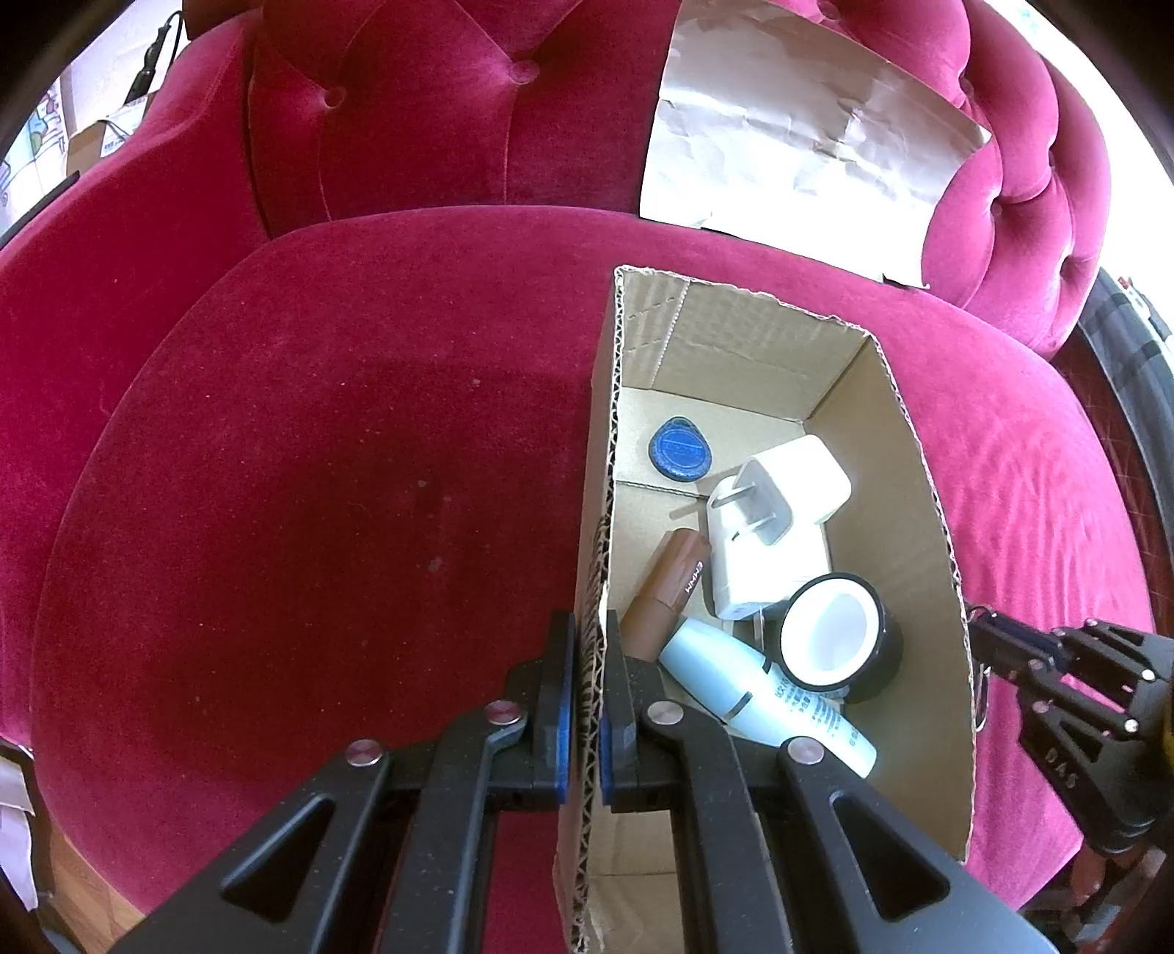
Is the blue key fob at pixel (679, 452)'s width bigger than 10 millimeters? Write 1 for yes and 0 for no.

1

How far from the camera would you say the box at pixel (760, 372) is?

roughly 189 millimeters

